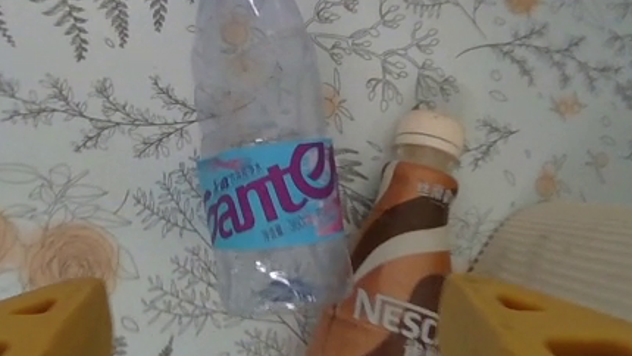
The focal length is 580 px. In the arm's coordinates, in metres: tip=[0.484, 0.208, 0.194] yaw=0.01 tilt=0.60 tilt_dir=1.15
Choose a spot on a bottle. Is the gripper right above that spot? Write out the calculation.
Bottle: at (268, 184)
Where the gripper would land: (166, 201)
Offset right in the image ≈ 0.029 m
Offset up in the image ≈ 0.012 m
Image right, in the arm's axes = (cos(yaw), sin(yaw)) = (cos(0.01), sin(0.01)) = (1.000, 0.010)
Image up, in the arm's axes = (-sin(yaw), cos(yaw)) = (-0.010, 1.000)
Move = offset right · image right + offset up · image up = 0.029 · (1.000, 0.010) + 0.012 · (-0.010, 1.000) = (0.029, 0.012) m
Target = tip + move = (0.484, 0.208) + (0.029, 0.012) = (0.513, 0.220) m
Distance to move = √(0.029² + 0.012²) = 0.031 m
Lined up (within 0.02 m)? 0.031 ≥ 0.02, so no
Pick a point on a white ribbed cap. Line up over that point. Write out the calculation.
White ribbed cap: at (425, 128)
Where the gripper would land: (166, 201)
Offset right in the image ≈ 0.118 m
Offset up in the image ≈ 0.033 m
Image right, in the arm's axes = (cos(yaw), sin(yaw)) = (cos(0.01), sin(0.01)) = (1.000, 0.010)
Image up, in the arm's axes = (-sin(yaw), cos(yaw)) = (-0.010, 1.000)
Move = offset right · image right + offset up · image up = 0.118 · (1.000, 0.010) + 0.033 · (-0.010, 1.000) = (0.118, 0.034) m
Target = tip + move = (0.484, 0.208) + (0.118, 0.034) = (0.602, 0.242) m
Distance to move = √(0.118² + 0.034²) = 0.123 m
Lined up already (within 0.02 m)? 0.123 ≥ 0.02, so no
